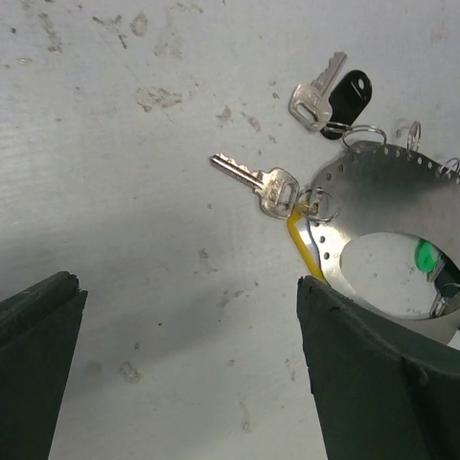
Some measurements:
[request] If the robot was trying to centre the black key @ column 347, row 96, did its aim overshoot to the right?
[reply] no
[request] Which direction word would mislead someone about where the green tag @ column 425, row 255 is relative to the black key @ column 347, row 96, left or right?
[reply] left
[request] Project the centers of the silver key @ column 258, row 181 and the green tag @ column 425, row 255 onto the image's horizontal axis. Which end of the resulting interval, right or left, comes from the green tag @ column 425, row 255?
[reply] right
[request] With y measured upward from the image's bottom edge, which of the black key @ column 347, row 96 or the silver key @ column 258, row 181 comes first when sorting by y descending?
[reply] the black key
